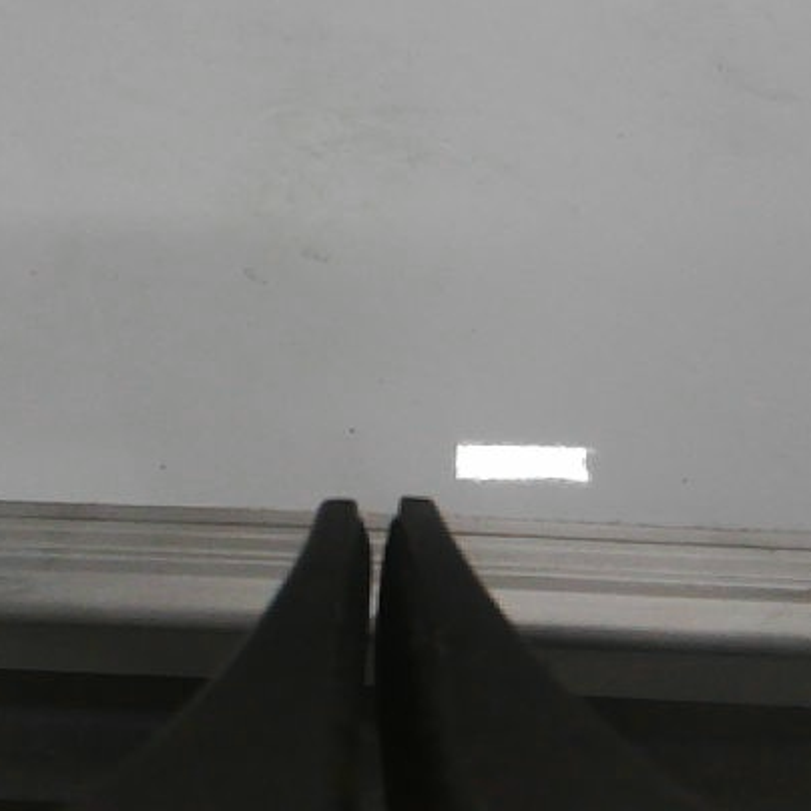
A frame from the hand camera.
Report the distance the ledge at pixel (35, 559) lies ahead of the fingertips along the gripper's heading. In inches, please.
1.7 inches

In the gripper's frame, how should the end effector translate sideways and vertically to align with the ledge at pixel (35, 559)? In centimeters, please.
5.6 centimeters left, 2.9 centimeters down

